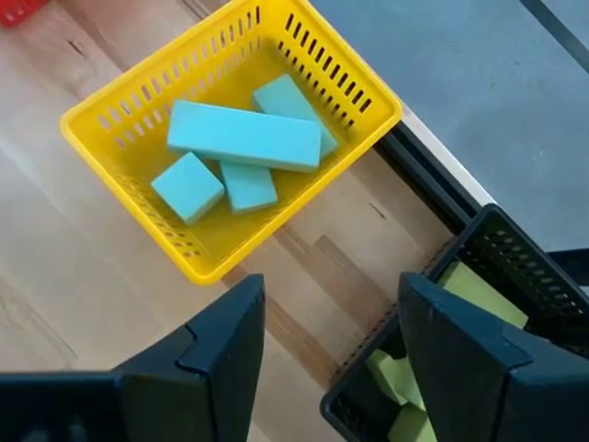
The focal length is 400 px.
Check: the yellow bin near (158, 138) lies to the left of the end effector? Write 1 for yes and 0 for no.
1
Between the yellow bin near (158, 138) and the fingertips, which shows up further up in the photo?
the yellow bin near (158, 138)
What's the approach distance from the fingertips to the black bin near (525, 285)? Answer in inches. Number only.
5.3
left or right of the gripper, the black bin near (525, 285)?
right
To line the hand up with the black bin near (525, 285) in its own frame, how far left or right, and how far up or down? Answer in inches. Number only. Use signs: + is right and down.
5.4, 2.9
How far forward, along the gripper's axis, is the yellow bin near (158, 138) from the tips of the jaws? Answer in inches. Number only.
6.3
